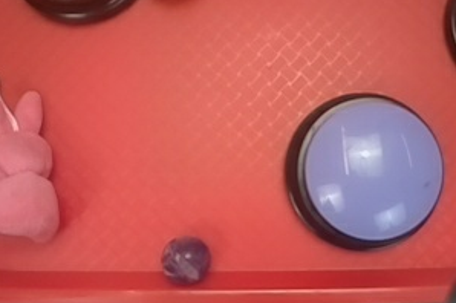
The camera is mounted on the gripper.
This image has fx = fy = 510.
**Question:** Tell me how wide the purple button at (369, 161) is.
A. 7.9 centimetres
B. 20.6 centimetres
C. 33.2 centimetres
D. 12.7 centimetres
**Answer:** A

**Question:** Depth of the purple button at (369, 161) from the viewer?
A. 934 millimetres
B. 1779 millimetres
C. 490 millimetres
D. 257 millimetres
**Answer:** D

